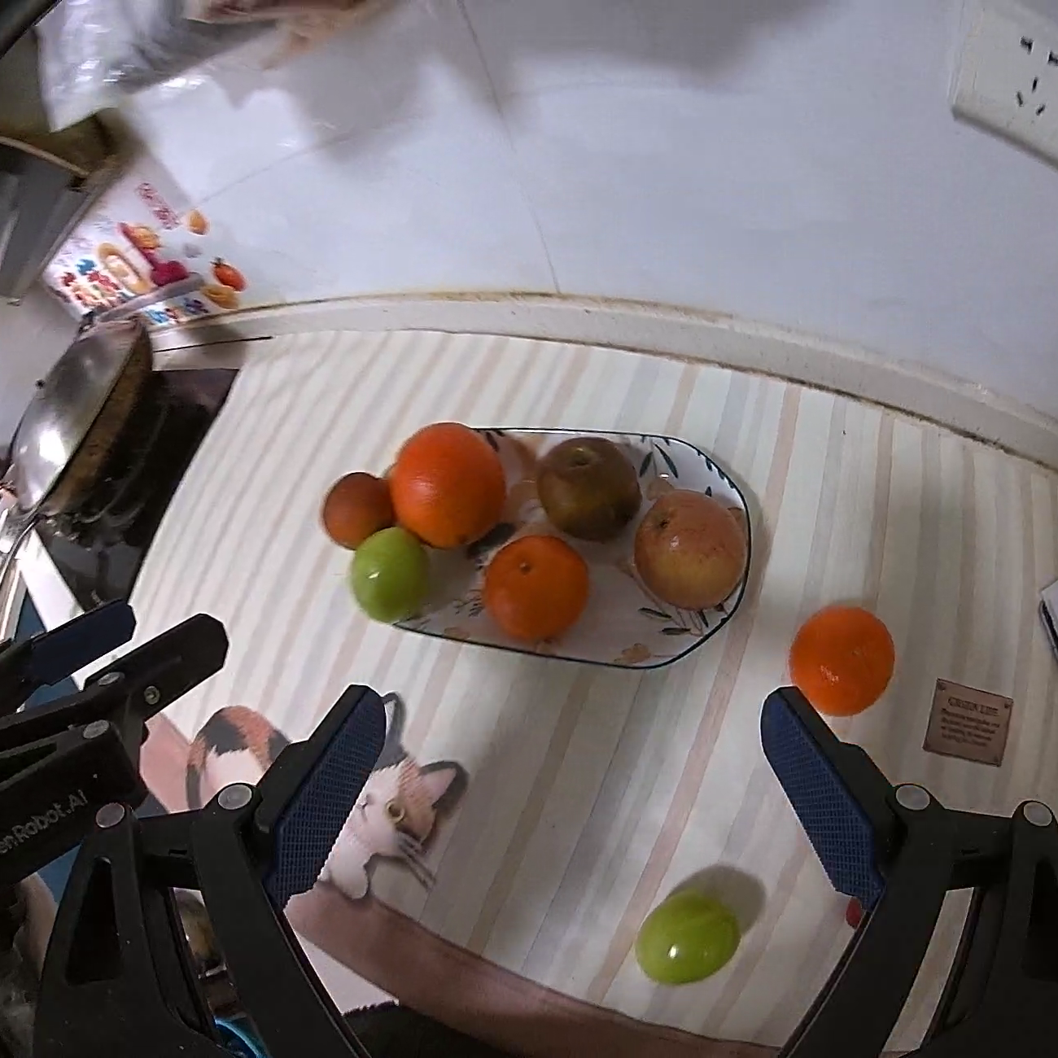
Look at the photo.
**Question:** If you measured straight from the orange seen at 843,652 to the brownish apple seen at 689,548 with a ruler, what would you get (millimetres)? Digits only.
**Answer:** 106

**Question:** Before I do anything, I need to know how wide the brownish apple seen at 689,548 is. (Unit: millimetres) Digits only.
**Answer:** 64

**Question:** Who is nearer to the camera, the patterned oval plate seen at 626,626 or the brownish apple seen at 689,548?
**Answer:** brownish apple

